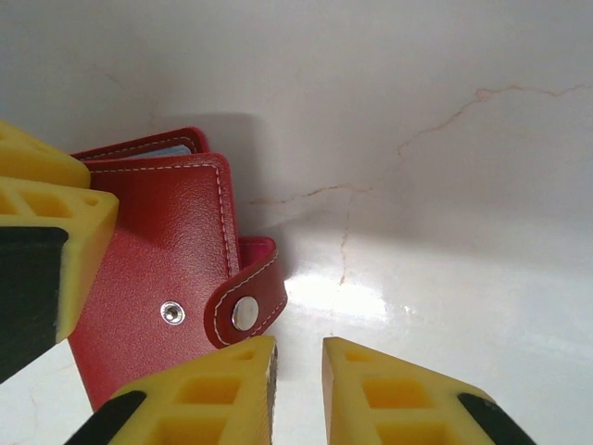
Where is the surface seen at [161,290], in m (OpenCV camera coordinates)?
(-0.045, 0.023, 0.121)

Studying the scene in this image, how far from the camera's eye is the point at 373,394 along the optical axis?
7.2 cm

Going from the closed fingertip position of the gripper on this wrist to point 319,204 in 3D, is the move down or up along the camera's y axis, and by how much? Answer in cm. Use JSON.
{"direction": "up", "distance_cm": 4.0}

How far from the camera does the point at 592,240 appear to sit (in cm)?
11.9

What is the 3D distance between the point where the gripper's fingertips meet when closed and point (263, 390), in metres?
0.027

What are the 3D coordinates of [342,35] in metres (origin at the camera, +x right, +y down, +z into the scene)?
(0.015, -0.058, 0.111)

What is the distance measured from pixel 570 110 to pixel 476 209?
39 mm

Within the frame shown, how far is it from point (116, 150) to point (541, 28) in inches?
5.51

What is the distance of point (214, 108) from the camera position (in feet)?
0.404

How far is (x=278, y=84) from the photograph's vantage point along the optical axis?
11.8cm

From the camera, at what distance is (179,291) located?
120 millimetres

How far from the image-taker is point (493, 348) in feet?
0.443

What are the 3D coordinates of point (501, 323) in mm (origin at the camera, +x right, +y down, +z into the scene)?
(76, 37, 132)

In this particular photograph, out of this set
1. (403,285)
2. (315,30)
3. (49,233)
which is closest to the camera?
(49,233)

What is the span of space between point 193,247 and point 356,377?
66mm

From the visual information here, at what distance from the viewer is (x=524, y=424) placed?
14.3 cm

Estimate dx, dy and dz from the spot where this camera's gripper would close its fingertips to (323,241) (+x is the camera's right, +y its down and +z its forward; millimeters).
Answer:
(9, -27, 38)

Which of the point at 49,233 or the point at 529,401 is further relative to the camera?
the point at 529,401

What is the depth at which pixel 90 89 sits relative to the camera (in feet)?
0.416

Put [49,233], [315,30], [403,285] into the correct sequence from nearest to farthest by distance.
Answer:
[49,233] → [315,30] → [403,285]

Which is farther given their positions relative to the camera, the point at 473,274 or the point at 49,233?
the point at 473,274

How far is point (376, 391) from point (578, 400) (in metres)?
0.117

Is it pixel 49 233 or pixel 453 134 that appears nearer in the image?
pixel 49 233

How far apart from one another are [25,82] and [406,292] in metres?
0.157

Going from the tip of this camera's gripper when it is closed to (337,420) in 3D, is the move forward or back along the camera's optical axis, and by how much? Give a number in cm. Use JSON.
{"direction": "back", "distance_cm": 2.7}

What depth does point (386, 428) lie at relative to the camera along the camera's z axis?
5.8 cm
